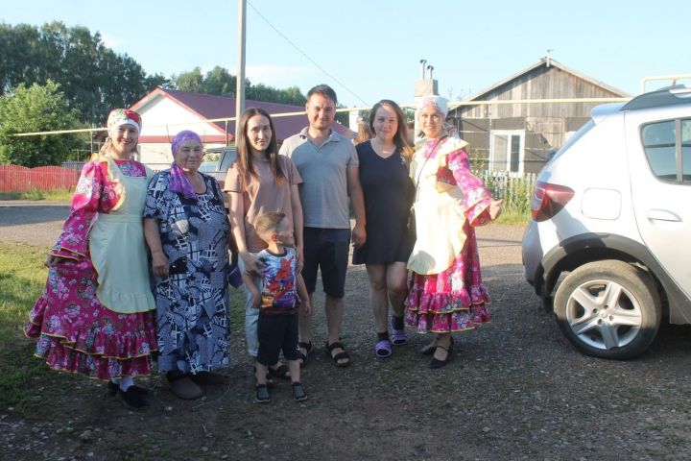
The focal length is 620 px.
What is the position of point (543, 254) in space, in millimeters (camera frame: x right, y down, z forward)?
(1497, 178, 4656)

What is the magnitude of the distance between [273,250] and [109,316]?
1051mm

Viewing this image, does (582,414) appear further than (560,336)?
No

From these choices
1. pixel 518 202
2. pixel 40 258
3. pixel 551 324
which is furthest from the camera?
pixel 518 202

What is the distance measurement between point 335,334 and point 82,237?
6.38ft

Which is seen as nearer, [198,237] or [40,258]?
[198,237]

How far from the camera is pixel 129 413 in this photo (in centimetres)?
378

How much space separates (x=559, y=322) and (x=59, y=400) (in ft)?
11.6

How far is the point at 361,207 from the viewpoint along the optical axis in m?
4.45

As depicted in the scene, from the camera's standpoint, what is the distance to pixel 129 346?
3.75 m

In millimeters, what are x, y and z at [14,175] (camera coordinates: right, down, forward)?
(-12961, -2163, 24172)

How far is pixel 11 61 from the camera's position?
5766cm

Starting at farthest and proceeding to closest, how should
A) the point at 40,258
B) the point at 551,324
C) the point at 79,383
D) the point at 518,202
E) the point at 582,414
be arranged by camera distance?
1. the point at 518,202
2. the point at 40,258
3. the point at 551,324
4. the point at 79,383
5. the point at 582,414

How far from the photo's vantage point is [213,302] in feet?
13.1

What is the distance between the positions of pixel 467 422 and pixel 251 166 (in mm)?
2057

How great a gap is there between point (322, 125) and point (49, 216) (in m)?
12.9

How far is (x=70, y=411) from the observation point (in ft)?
12.6

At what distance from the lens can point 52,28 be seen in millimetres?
65312

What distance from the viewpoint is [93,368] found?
146 inches

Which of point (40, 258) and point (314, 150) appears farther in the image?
point (40, 258)

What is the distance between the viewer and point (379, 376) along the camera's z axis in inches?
169

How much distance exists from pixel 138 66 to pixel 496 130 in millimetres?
60707

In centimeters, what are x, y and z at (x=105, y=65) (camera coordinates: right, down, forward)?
(-2607, -1785, 6688)
